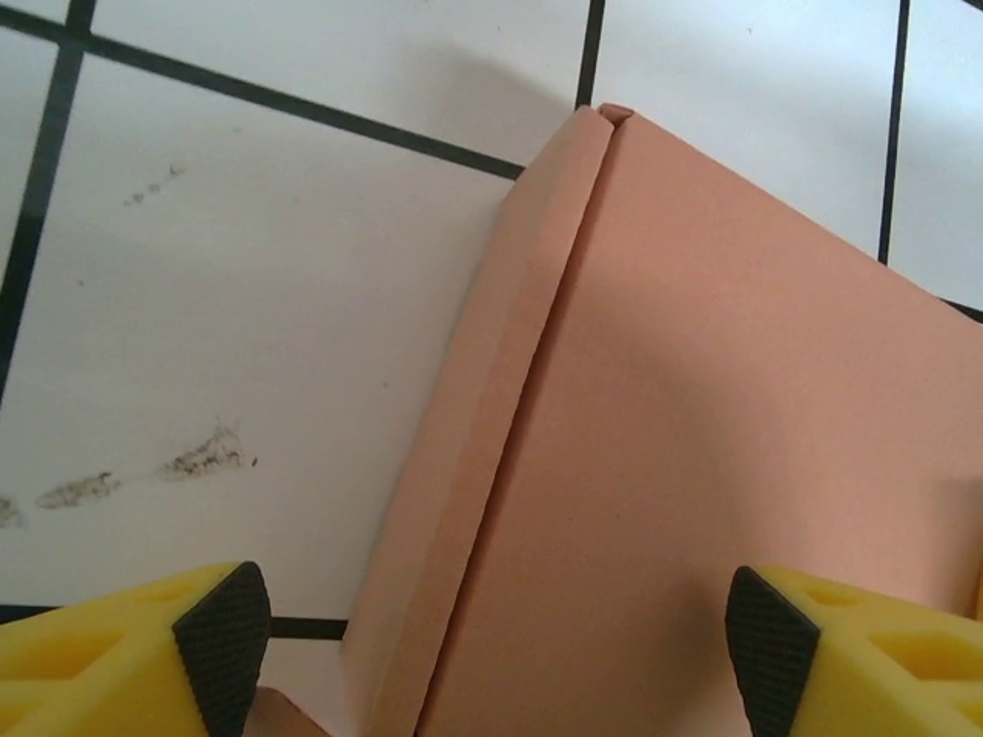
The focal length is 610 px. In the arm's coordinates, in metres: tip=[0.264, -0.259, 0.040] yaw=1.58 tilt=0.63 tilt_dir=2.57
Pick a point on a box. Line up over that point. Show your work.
Box: pixel (691, 432)
Where the gripper would land: (497, 593)
Offset right in the image ≈ 0.031 m
Offset up in the image ≈ 0.025 m
Image right, in the arm's axes = (cos(yaw), sin(yaw)) = (cos(1.58), sin(1.58)) = (-0.009, 1.000)
Image up, in the arm's axes = (-sin(yaw), cos(yaw)) = (-1.000, -0.009)
Move = offset right · image right + offset up · image up = 0.031 · (-0.009, 1.000) + 0.025 · (-1.000, -0.009) = (-0.025, 0.031) m
Goal = tip + move = (0.264, -0.259) + (-0.025, 0.031) = (0.239, -0.228) m
Length of the move = √((-0.025)² + 0.031²) = 0.040 m
Lined up already (within 0.02 m)? 0.040 ≥ 0.02, so no
